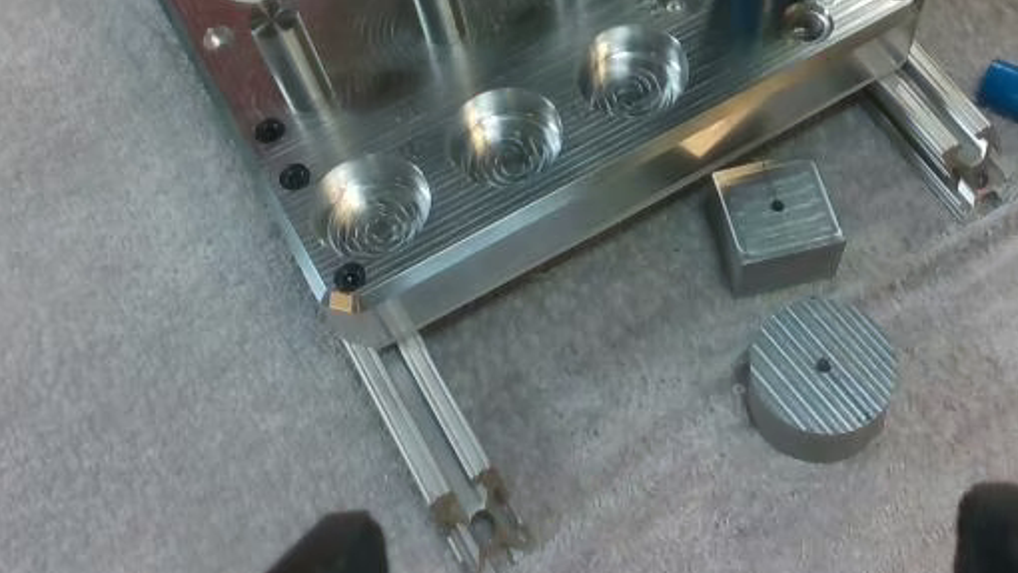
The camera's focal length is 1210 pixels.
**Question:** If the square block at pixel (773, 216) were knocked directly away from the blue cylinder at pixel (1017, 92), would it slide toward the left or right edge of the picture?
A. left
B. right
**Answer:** A. left

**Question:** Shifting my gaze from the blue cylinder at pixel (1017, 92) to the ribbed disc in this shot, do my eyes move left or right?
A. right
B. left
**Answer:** B. left

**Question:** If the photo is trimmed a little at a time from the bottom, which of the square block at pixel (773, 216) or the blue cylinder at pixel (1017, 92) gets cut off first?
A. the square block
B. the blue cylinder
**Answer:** A. the square block

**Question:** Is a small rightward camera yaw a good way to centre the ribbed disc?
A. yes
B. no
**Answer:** A. yes

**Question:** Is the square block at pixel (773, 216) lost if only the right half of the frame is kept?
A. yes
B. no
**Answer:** B. no

